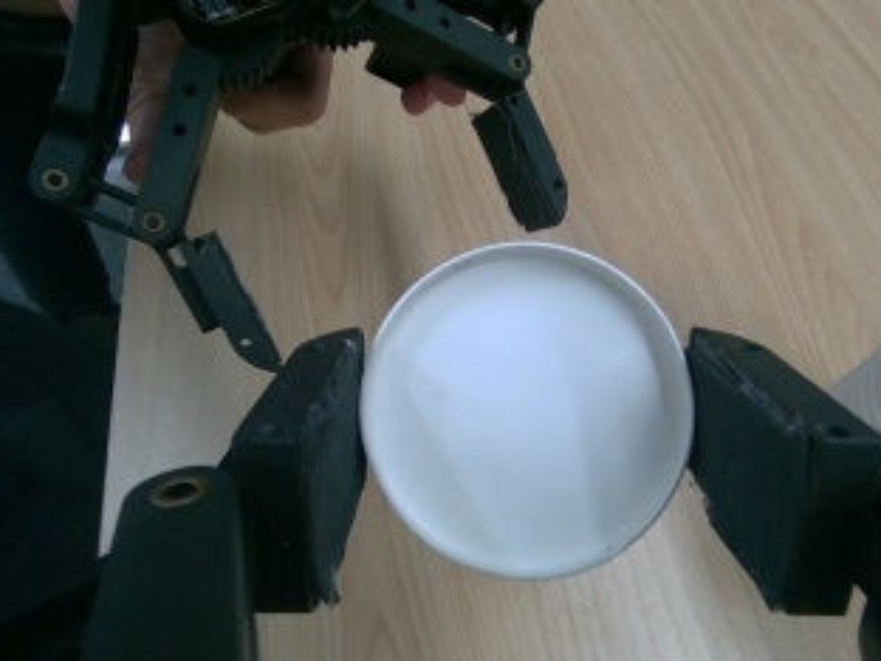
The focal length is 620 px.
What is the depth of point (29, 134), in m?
0.406
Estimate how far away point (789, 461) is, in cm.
7.0
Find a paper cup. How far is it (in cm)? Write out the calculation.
Location: (526, 402)
Endpoints: (526, 244), (526, 577)
Size in pixels = 577 - 244 = 333 px
True size ≈ 4.8 cm
Depth = focal length × true size / size in pixels = 620 × 4.8 / 333 = 8.9 cm
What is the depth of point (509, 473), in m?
0.088
